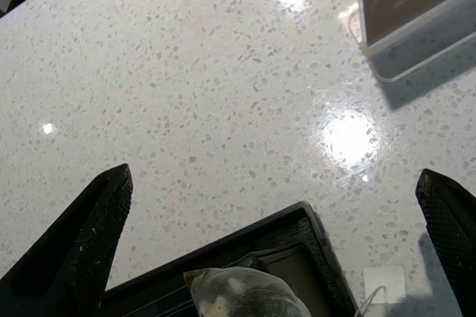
> The small white tag width in cm? Roughly is fine.
about 2 centimetres
